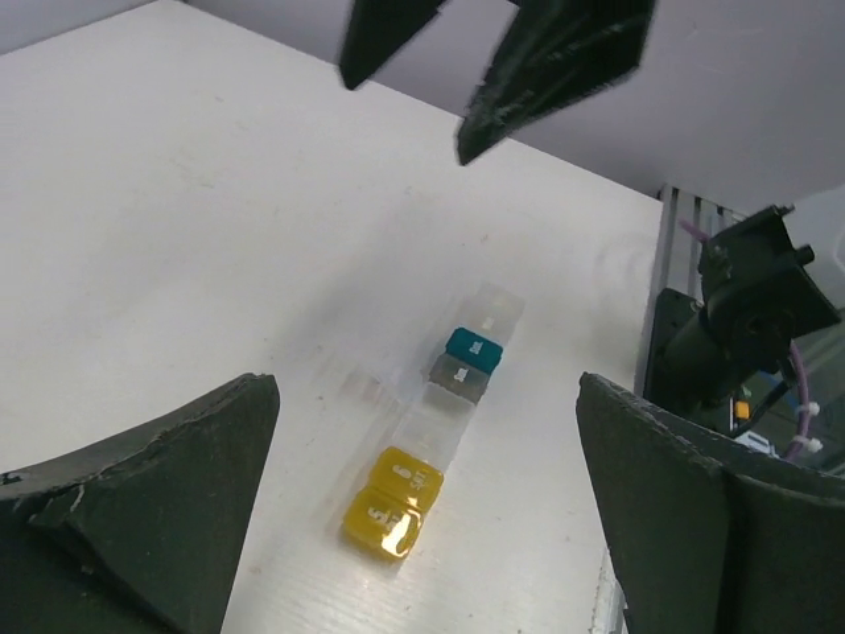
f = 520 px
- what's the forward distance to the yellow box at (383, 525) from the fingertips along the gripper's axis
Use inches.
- 0.6 inches
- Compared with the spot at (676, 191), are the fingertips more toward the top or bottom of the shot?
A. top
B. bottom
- B
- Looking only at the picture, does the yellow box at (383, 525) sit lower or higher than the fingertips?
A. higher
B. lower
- B
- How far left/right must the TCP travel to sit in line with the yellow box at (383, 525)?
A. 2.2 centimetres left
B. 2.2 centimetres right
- A
